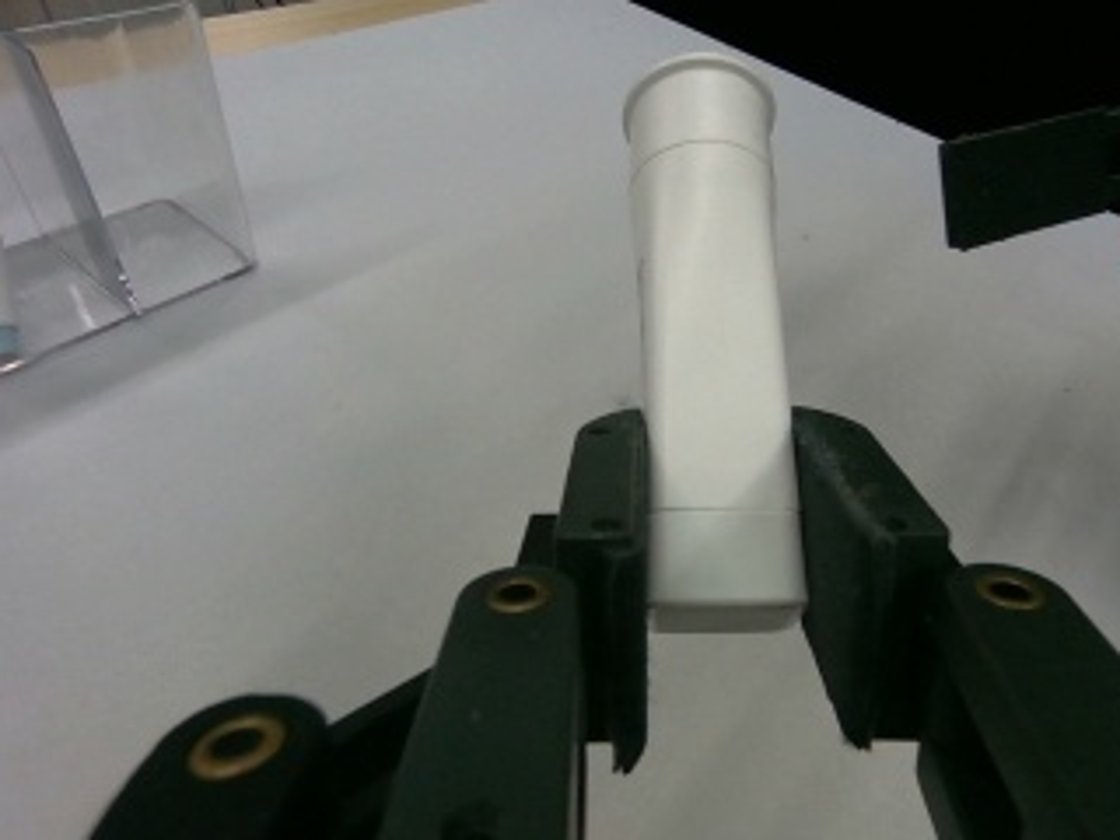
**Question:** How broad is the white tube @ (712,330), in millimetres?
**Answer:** 18 millimetres

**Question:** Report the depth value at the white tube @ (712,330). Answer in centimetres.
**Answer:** 9.5 centimetres

